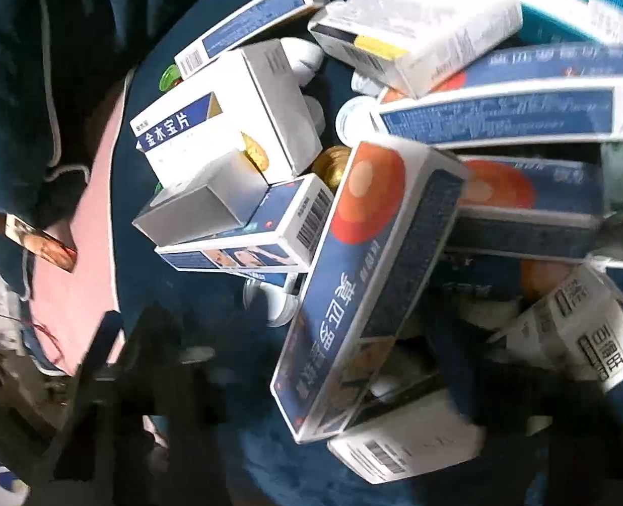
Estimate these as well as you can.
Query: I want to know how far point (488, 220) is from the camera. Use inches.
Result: 4 in.
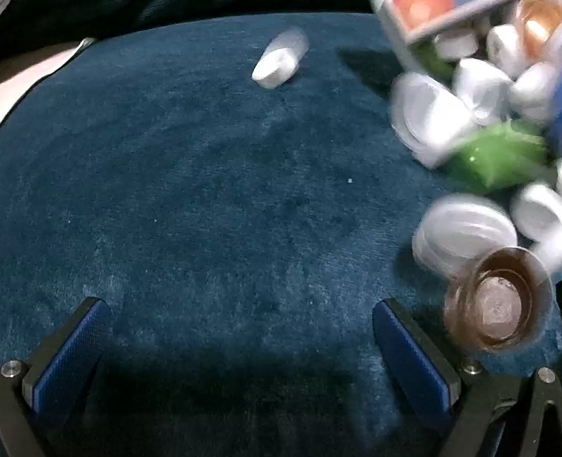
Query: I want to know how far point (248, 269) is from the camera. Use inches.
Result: 4 in.
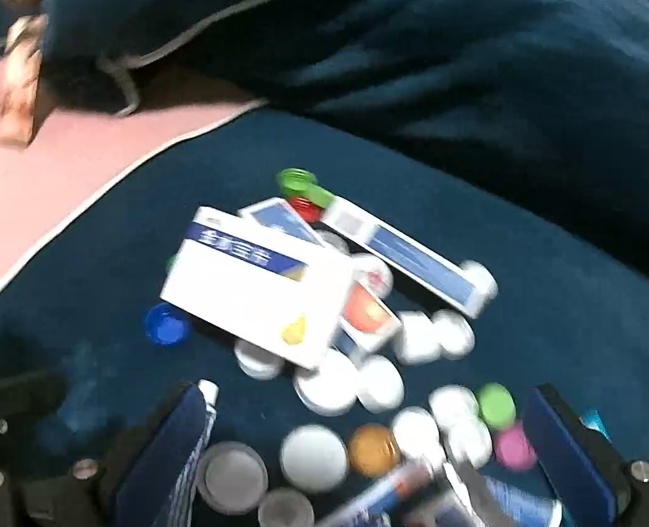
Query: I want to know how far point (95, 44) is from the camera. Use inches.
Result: 11 in.
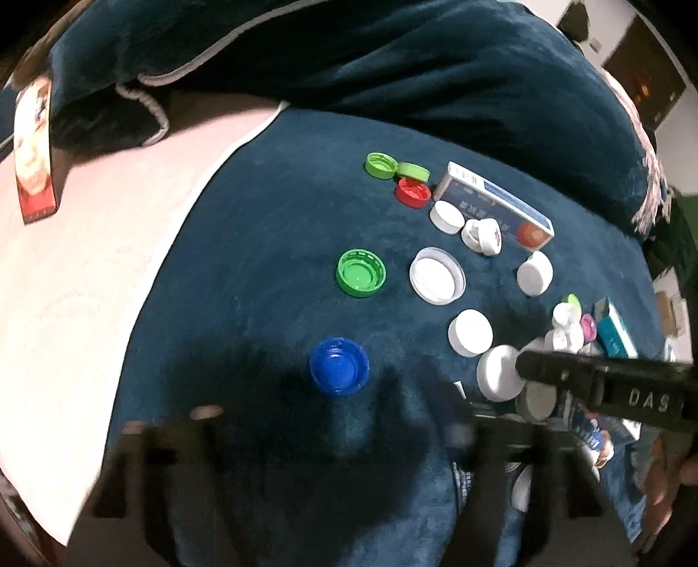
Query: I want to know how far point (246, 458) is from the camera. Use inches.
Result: 4 in.
